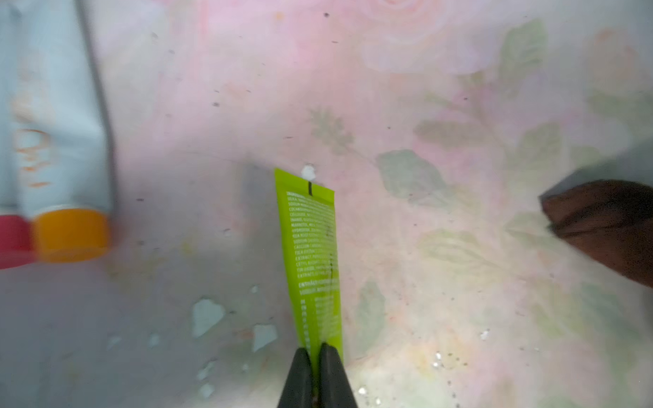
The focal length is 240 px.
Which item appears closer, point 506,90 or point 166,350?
point 166,350

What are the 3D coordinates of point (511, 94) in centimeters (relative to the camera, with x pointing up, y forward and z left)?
(6.8, 16.7, -12.3)

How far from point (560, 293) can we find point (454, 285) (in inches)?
2.55

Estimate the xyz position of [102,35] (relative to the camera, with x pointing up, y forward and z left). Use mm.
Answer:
(105, 155, 150)

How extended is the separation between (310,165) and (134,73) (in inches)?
5.07

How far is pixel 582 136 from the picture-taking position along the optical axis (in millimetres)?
166

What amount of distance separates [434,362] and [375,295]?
48 mm

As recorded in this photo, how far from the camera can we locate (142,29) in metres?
0.158

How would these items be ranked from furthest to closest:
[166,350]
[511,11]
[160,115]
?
[511,11], [160,115], [166,350]

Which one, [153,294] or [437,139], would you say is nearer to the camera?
[153,294]

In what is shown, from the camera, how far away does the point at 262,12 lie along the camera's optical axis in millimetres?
165

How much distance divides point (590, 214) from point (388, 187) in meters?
0.120

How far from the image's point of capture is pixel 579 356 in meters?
0.142

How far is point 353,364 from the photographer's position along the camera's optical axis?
13.3 centimetres

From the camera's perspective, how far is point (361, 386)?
131 mm

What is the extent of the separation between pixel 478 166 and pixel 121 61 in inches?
9.49

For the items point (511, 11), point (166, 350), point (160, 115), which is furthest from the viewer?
point (511, 11)

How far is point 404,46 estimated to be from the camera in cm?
16.8

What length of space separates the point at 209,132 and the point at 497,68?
197mm

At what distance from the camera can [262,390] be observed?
128mm

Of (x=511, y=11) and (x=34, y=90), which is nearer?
(x=34, y=90)

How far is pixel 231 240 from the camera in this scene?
5.50 inches

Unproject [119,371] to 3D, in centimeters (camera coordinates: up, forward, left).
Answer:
(-8.7, 12.4, 11.6)
